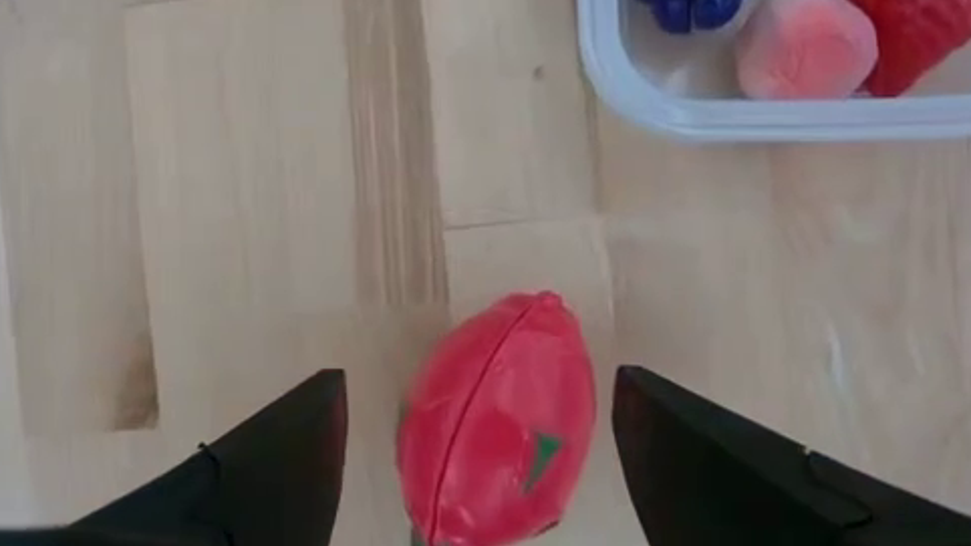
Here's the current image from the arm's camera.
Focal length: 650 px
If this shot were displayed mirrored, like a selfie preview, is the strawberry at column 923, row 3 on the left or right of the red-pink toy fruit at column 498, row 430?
left
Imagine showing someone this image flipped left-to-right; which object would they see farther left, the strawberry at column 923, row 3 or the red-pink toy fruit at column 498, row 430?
the strawberry
